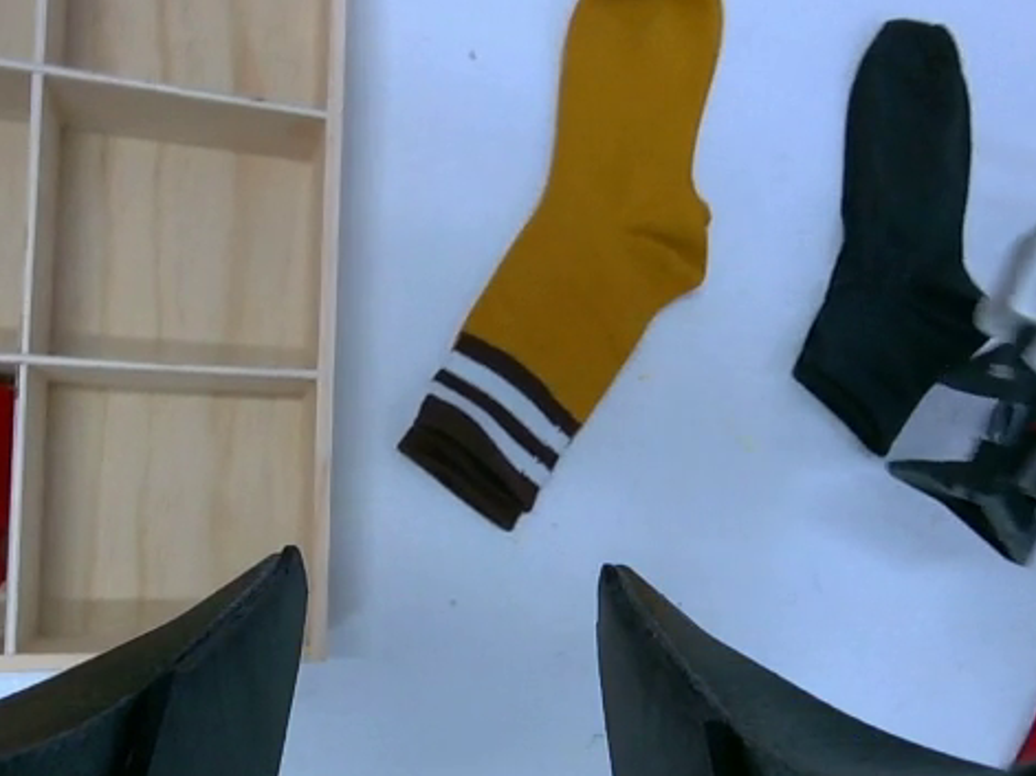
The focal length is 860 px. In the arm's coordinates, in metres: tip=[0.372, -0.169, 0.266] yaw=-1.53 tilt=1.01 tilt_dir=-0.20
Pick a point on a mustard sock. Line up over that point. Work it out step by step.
Mustard sock: at (612, 245)
Where the gripper would land: (274, 559)
Gap right in the image ~ 0.160 m
Gap up in the image ~ 0.159 m
Image right, in the arm's axes = (cos(yaw), sin(yaw)) = (cos(-1.53), sin(-1.53)) = (0.041, -0.999)
Image up, in the arm's axes = (-sin(yaw), cos(yaw)) = (0.999, 0.041)
Move = gap right * image right + gap up * image up = 0.160 * (0.041, -0.999) + 0.159 * (0.999, 0.041) = (0.165, -0.153) m
Goal = tip + move = (0.372, -0.169) + (0.165, -0.153) = (0.537, -0.322) m
Length of the move = sqrt(0.165**2 + (-0.153)**2) = 0.225 m
Lined up before moving (within 0.02 m)? 0.225 >= 0.02, so no
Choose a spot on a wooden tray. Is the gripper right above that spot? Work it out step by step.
Wooden tray: at (64, 152)
Where the gripper would land: (274, 559)
Gap right in the image ~ -0.093 m
Gap up in the image ~ 0.171 m
Image right, in the arm's axes = (cos(yaw), sin(yaw)) = (cos(-1.53), sin(-1.53)) = (0.041, -0.999)
Image up, in the arm's axes = (-sin(yaw), cos(yaw)) = (0.999, 0.041)
Move = gap right * image right + gap up * image up = -0.093 * (0.041, -0.999) + 0.171 * (0.999, 0.041) = (0.167, 0.100) m
Goal = tip + move = (0.372, -0.169) + (0.167, 0.100) = (0.539, -0.069) m
Length of the move = sqrt(0.167**2 + 0.100**2) = 0.195 m
Lined up (within 0.02 m)? 0.195 >= 0.02, so no
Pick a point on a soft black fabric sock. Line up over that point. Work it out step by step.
Soft black fabric sock: at (891, 328)
Where the gripper would land: (274, 559)
Gap right in the image ~ 0.341 m
Gap up in the image ~ 0.133 m
Image right, in the arm's axes = (cos(yaw), sin(yaw)) = (cos(-1.53), sin(-1.53)) = (0.041, -0.999)
Image up, in the arm's axes = (-sin(yaw), cos(yaw)) = (0.999, 0.041)
Move = gap right * image right + gap up * image up = 0.341 * (0.041, -0.999) + 0.133 * (0.999, 0.041) = (0.147, -0.335) m
Goal = tip + move = (0.372, -0.169) + (0.147, -0.335) = (0.519, -0.504) m
Length of the move = sqrt(0.147**2 + (-0.335)**2) = 0.366 m
Lined up before moving (within 0.02 m)? 0.366 >= 0.02, so no
